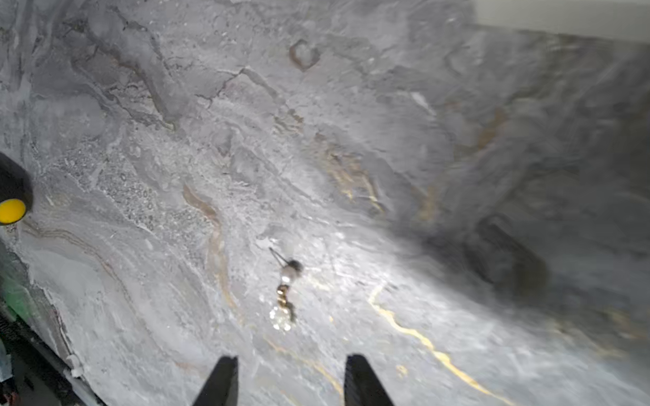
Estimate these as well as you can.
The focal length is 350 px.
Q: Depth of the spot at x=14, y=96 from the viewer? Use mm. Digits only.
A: 245
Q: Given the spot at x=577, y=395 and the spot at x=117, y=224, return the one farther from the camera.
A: spot at x=117, y=224
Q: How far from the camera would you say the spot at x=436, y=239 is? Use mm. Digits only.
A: 137
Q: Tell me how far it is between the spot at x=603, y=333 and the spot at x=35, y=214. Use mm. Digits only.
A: 340
